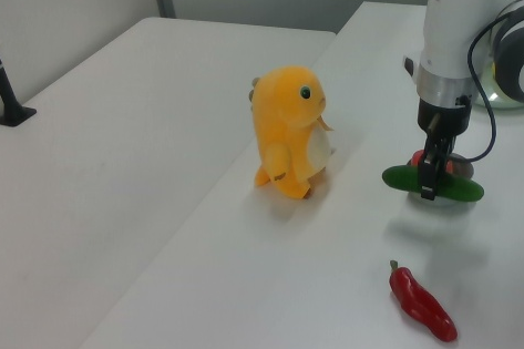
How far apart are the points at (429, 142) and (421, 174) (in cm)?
4.9
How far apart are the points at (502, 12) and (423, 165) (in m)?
0.236
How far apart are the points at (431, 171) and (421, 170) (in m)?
0.015
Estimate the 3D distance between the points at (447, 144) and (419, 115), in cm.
6.1
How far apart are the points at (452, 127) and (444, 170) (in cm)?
13.5
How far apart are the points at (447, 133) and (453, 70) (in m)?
0.107
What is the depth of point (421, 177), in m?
0.996
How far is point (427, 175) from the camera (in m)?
0.982
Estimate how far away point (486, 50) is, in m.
0.891
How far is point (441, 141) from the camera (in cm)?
96.9
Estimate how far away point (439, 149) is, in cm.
97.1
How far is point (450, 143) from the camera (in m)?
0.988
